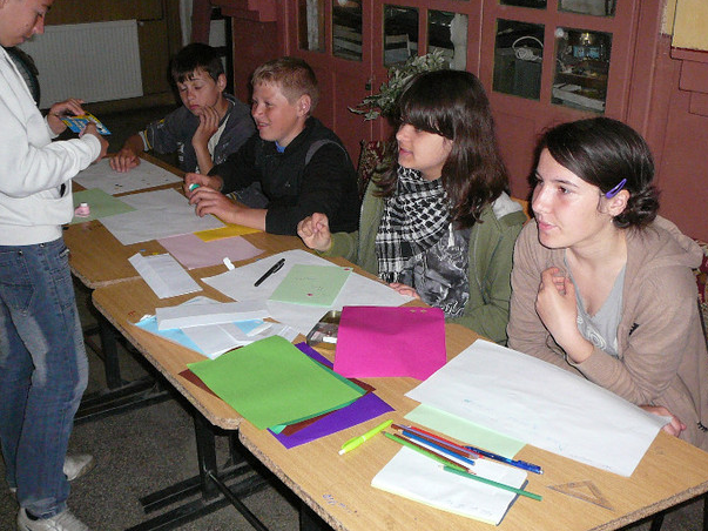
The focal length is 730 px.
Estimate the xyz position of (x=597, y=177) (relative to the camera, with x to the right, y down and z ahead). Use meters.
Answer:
(0.52, -0.19, 1.55)

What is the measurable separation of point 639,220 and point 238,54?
3.45 meters

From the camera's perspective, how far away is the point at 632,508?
112cm

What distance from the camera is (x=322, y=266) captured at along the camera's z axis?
206cm

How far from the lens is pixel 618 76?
2.52m

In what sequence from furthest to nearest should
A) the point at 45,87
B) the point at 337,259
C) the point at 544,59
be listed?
the point at 45,87 → the point at 544,59 → the point at 337,259

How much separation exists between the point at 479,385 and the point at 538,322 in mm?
407

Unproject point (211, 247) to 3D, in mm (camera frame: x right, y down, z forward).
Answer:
(-430, -55, 2209)

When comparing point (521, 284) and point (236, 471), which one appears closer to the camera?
point (521, 284)

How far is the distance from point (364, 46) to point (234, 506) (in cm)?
234

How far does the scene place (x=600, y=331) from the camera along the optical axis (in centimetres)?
169

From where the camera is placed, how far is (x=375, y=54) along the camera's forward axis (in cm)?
359

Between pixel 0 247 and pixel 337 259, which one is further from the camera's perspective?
pixel 337 259

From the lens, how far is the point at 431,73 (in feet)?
6.82

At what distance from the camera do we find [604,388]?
1.48 meters

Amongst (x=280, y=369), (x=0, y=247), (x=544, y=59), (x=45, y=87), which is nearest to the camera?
(x=280, y=369)

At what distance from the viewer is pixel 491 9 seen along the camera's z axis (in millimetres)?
2958

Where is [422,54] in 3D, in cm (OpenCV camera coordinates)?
(31, -97, 333)

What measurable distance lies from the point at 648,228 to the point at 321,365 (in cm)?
81

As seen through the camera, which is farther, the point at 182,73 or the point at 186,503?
the point at 182,73

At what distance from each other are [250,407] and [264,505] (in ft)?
3.51

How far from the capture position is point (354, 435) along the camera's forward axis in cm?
131

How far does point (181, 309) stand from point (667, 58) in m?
1.77
